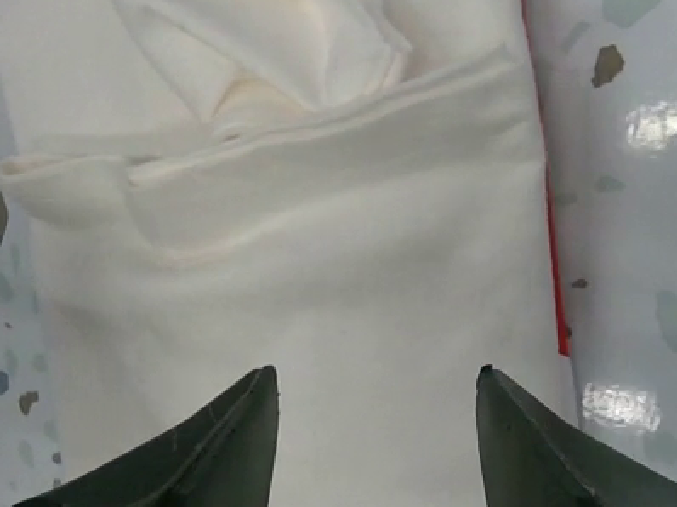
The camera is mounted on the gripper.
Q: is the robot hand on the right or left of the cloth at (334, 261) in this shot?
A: right
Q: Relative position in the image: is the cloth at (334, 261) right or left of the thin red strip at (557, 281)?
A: left
